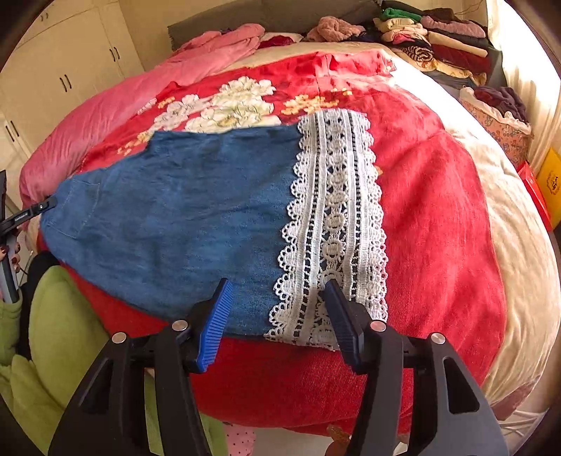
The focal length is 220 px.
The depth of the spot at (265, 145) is 20.6cm.
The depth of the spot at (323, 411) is 8.7cm.
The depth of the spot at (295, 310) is 11.8cm.
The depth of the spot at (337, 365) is 10.0cm.
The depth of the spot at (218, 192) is 19.0cm.
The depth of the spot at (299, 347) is 11.2cm.
